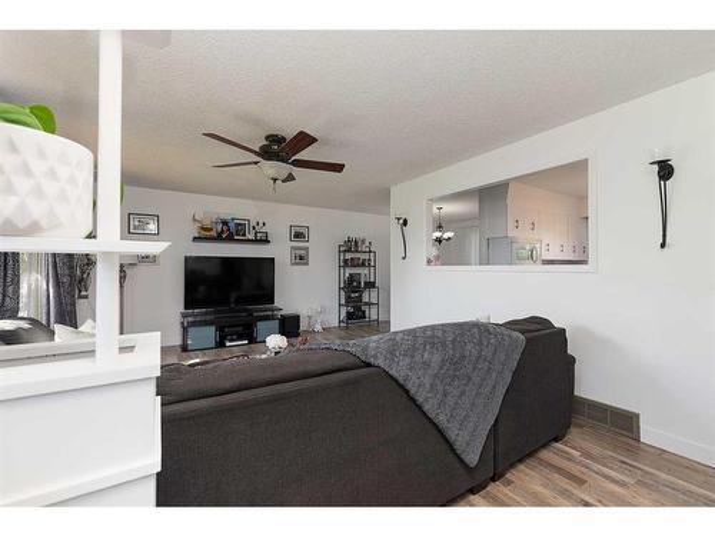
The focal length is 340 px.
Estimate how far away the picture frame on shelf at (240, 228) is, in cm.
539.1
